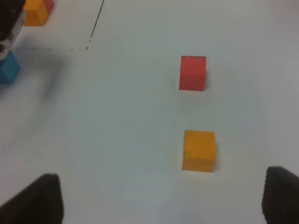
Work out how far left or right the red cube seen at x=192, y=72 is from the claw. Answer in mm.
right 73 mm
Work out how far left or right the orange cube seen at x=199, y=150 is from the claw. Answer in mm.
right 66 mm
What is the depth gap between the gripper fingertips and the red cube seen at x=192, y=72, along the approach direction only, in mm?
328 mm
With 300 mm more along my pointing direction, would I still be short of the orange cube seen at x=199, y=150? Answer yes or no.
no
